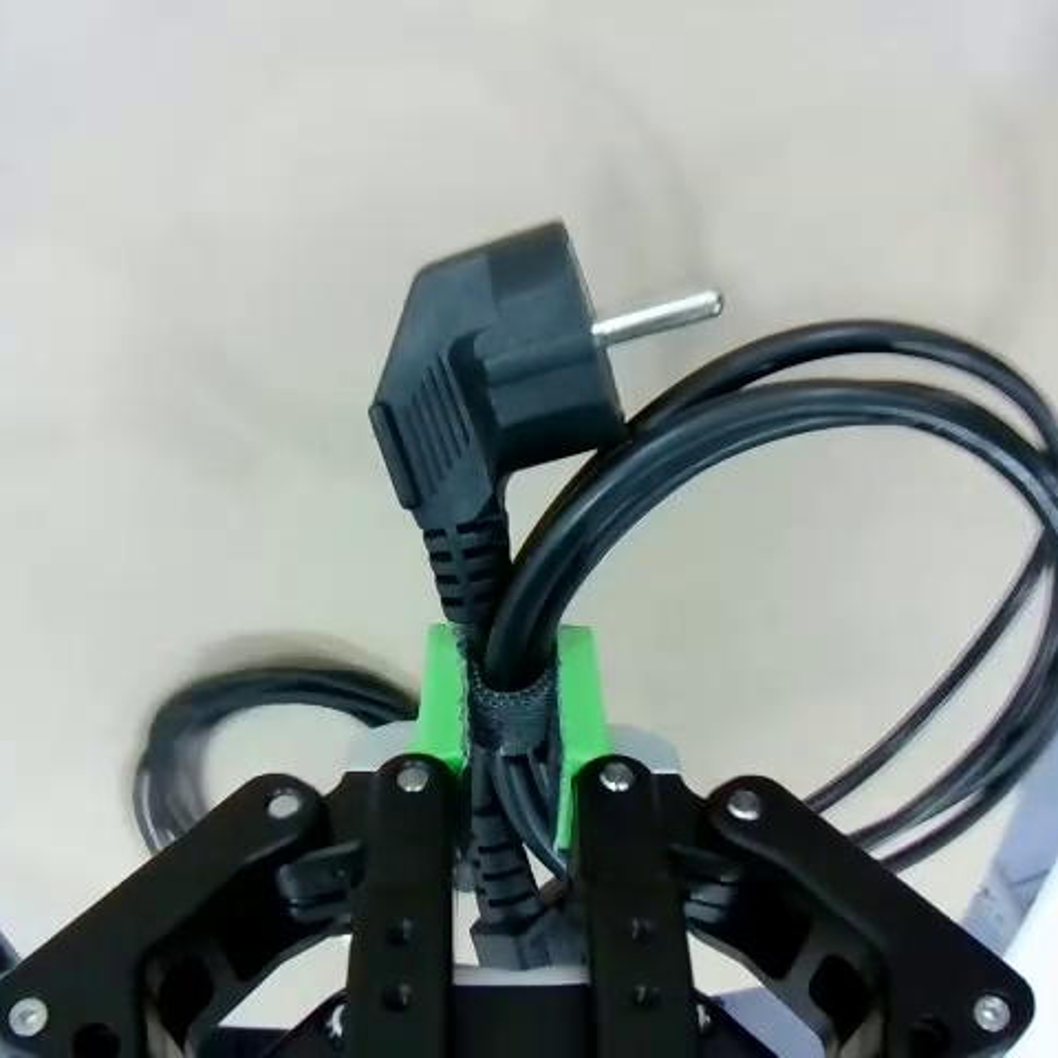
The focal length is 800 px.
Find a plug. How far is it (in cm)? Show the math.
Location: (497, 386)
Edges: (399, 321), (578, 453)
Size in the image = √((578 - 399)² + (453 - 321)²) = 222 px
Actual size ≈ 3.4 cm
Depth = focal length × actual size / size in the image = 800 × 3.4 / 222 = 12.3 cm
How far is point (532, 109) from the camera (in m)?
0.210
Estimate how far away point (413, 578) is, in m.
0.282
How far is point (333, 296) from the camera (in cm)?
23.6
